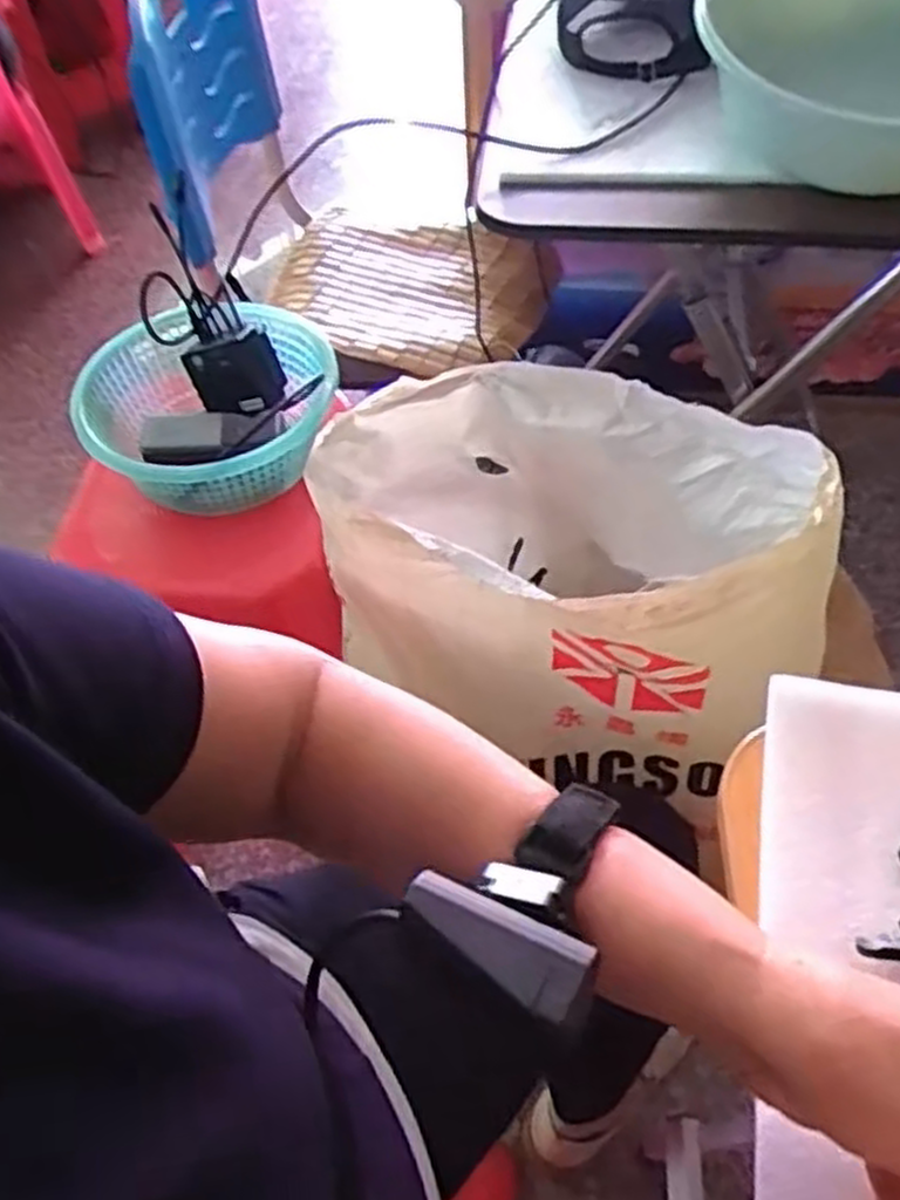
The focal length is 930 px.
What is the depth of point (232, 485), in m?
0.860
